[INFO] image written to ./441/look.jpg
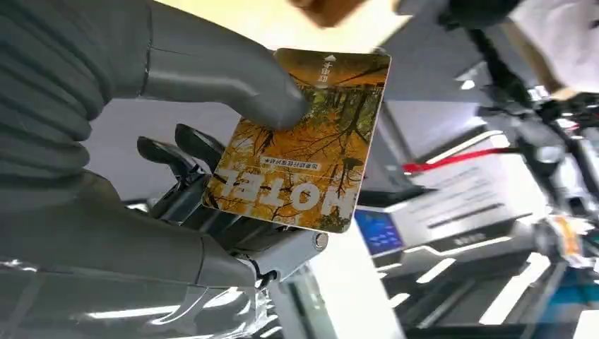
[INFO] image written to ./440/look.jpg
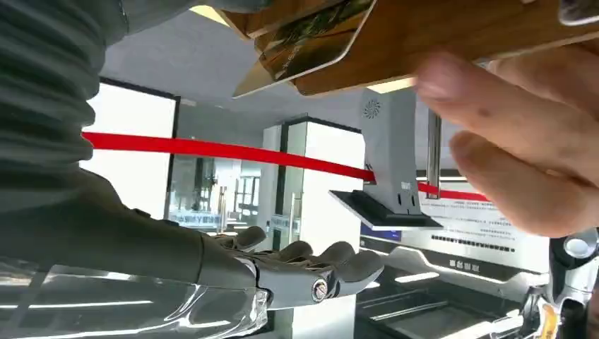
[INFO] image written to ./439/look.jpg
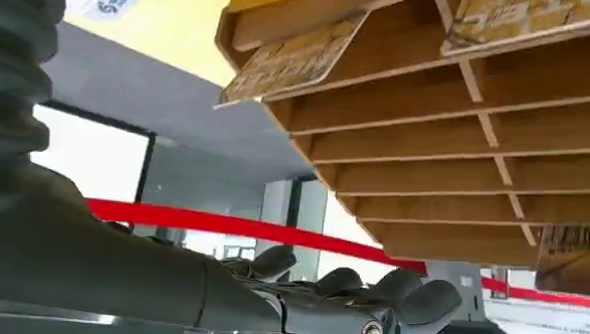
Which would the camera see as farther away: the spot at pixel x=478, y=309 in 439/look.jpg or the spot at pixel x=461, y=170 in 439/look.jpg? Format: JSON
{"value": "spot at pixel x=478, y=309 in 439/look.jpg"}
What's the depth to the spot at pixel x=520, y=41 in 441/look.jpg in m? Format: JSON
{"value_m": 2.04}
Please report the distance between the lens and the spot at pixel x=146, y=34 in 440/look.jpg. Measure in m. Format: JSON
{"value_m": 1.99}
